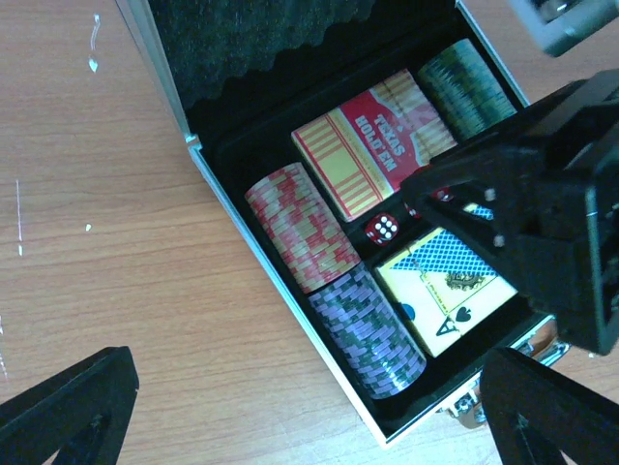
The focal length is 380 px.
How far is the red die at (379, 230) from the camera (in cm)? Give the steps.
Real span ≈ 1.9 cm
Edge pixels: (371, 239), (393, 218)
Apparent span = √((393 − 371)² + (239 − 218)²) = 30 px
Depth = focal length × real span ÷ apparent span = 380 × 1.9 ÷ 30 = 24.1 cm
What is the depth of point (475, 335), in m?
0.233
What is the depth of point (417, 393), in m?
0.218
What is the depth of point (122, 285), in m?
0.232
